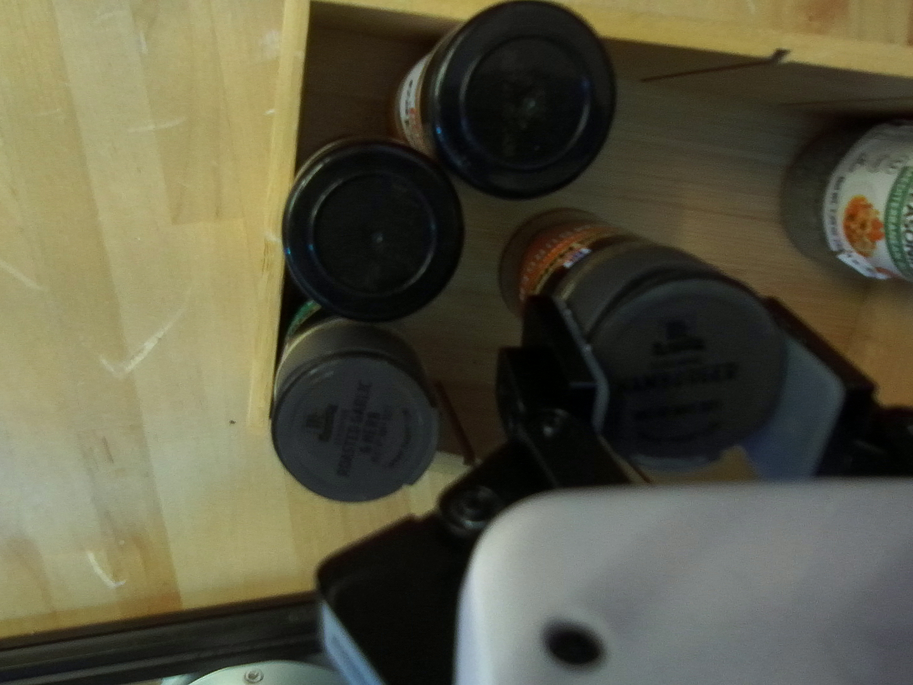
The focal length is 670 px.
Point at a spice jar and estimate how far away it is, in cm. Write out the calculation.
Pixel: (505, 96)
Edge pixels: (438, 43), (599, 150)
Apparent size = √((599 - 438)² + (150 - 43)²) = 193 px
True size ≈ 4.5 cm
Distance from the camera = focal length · true size / apparent size = 670 · 4.5 / 193 = 15.6 cm
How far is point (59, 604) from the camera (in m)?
0.312
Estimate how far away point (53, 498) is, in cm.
29.7
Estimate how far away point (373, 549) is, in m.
0.108
